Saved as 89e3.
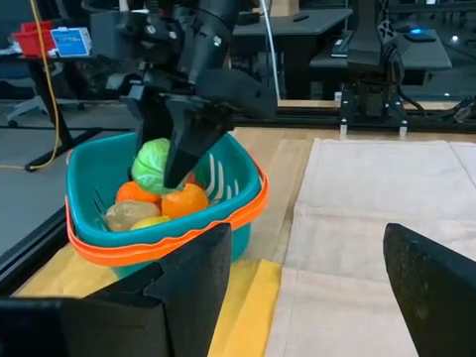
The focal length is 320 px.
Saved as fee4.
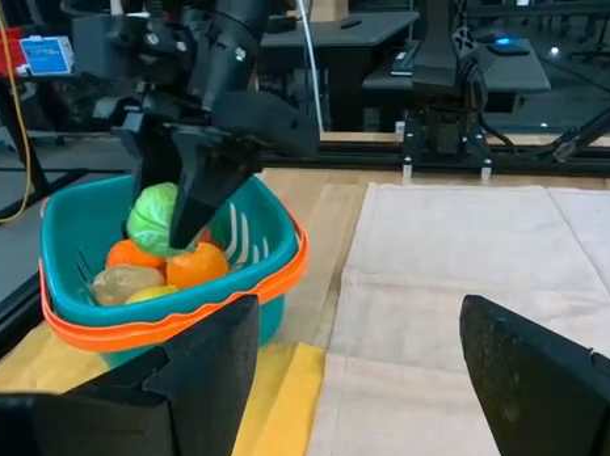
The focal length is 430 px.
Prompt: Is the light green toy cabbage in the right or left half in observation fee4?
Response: left

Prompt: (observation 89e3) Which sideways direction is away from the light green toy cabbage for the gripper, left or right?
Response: right

